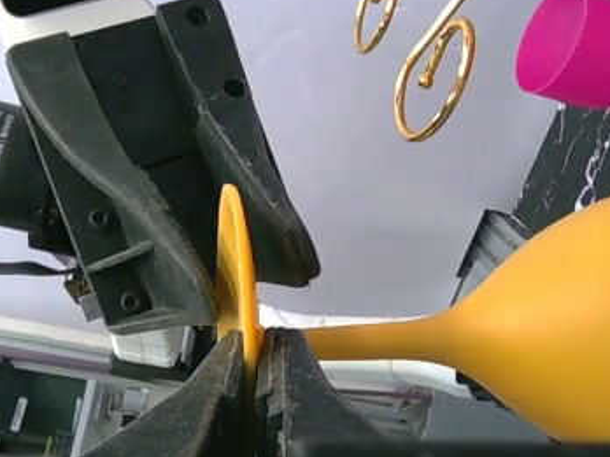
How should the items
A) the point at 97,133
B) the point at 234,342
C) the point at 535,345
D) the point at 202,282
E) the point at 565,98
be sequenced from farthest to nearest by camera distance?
the point at 565,98
the point at 97,133
the point at 202,282
the point at 535,345
the point at 234,342

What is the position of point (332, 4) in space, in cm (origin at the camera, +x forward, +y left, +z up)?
(73.1, -2.8, 23.4)

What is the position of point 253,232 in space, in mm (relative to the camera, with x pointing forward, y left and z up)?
(199, 15, -1)

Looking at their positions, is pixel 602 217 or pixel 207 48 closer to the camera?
pixel 602 217

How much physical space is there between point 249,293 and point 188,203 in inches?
3.87

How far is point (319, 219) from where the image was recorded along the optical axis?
2.699ft

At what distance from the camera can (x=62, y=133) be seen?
0.208m

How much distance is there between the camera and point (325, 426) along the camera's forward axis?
0.087 m

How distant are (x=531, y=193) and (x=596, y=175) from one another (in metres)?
0.111

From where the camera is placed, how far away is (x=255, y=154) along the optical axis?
7.96 inches

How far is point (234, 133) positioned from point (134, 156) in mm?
44

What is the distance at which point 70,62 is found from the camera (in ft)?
0.723

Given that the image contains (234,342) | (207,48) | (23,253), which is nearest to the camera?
(234,342)

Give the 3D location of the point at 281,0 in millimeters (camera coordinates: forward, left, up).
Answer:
(722, 25, 235)

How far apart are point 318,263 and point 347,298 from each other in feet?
2.282

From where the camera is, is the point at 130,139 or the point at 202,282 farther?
the point at 130,139

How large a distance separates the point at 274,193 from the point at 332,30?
587 millimetres

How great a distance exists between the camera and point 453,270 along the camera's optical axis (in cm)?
87.6

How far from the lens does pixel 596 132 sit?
2.298ft

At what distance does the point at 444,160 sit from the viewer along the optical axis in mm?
817

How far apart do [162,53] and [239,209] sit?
0.108 m

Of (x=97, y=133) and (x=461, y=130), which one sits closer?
(x=97, y=133)

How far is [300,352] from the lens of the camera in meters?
0.121
